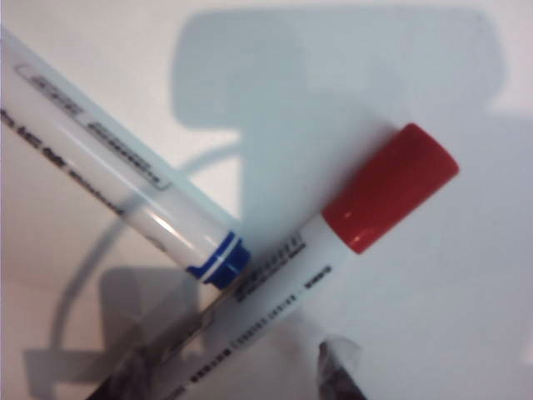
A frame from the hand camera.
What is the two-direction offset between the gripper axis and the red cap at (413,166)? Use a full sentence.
The alignment correction needed for the red cap at (413,166) in the gripper frame is 4.2 centimeters right and 4.2 centimeters up.

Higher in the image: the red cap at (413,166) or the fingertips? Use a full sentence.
The red cap at (413,166) is higher in the image.

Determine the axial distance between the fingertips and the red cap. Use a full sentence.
Counting only the direction the gripper points, the red cap is ahead of the jaw tips by 1.9 centimeters.

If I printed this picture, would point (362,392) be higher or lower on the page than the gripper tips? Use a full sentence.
Point (362,392) is lower in the picture.

